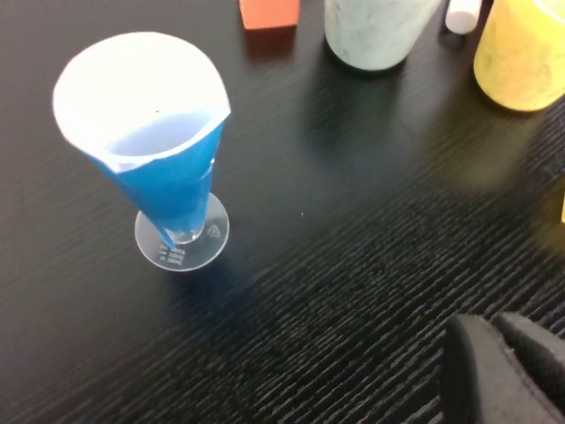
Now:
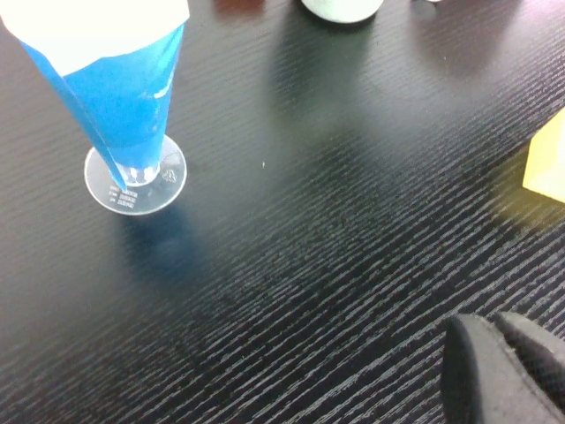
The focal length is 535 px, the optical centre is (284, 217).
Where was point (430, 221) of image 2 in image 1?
[470, 262]
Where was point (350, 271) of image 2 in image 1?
[393, 318]
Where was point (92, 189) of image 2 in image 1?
[143, 249]
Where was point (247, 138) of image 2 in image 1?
[285, 188]
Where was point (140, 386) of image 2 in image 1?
out of view
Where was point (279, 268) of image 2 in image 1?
[323, 317]
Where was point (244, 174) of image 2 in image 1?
[284, 225]
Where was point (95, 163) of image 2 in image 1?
[145, 225]
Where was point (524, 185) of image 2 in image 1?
[563, 221]
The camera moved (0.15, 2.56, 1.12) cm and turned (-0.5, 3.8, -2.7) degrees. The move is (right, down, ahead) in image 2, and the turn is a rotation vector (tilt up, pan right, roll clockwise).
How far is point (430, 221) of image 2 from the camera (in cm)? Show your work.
Match in image 1: (470, 262)
Lens distortion: small
Without the rotation = (470, 262) rotated by (0.5, -3.8, 2.7) degrees = (429, 264)
Disparity in y = 264 - 221 = 43 px
Pixels from centre = 264 - 217 = 47 px
Depth = (focal length * move down - pixels from centre * move ahead) / disparity = (535 * 2.56 - 47 * 1.12) / 43 = (1369.6 - 52.64) / 43 = 1316.96 / 43 = 30.6 cm
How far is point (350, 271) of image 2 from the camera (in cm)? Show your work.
Match in image 1: (393, 318)
Lens distortion: small
Without the rotation = (393, 318) rotated by (0.5, -3.8, 2.7) degrees = (352, 316)
Disparity in y = 316 - 271 = 45 px
Pixels from centre = 316 - 217 = 99 px
Depth = (focal length * move down - pixels from centre * move ahead) / disparity = (535 * 2.56 - 99 * 1.12) / 45 = (1369.6 - 110.88) / 45 = 1258.72 / 45 = 28.0 cm
